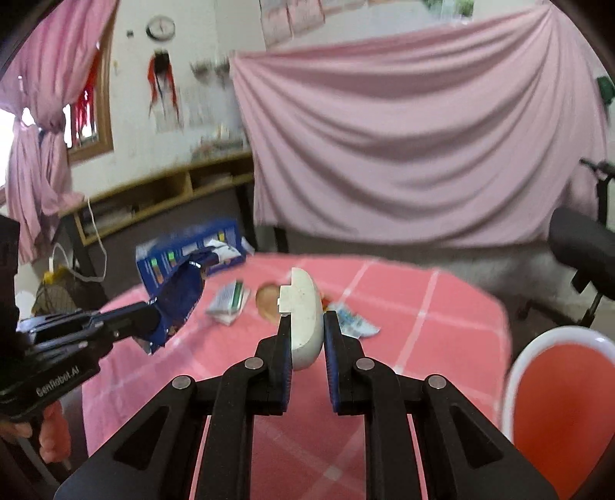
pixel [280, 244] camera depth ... 59.4 inches
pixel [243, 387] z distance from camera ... 2.6 inches
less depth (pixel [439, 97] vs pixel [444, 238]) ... Pixel [439, 97]
